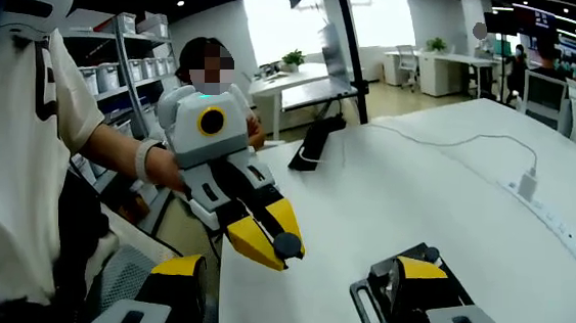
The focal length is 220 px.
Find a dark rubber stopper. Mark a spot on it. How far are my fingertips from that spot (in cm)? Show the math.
Where the fingertips would meet: at (300, 257), depth ≈ 12.5 cm
Dark rubber stopper: at (285, 243), depth ≈ 13.4 cm
Ahead = object depth - fingertip depth = 13.4 - 12.5 = 0.9 cm
Right of the fingertips ≈ -0.9 cm
Down from the fingertips ≈ -0.6 cm
Straight-line distance = sqrt(ahead^2 + right^2 + down^2) = sqrt(0.9^2 + (-0.9)^2 + (-0.6)^2) = 1.4 cm
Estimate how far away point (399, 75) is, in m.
4.063
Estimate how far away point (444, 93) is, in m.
3.188
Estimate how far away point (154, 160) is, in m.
0.239
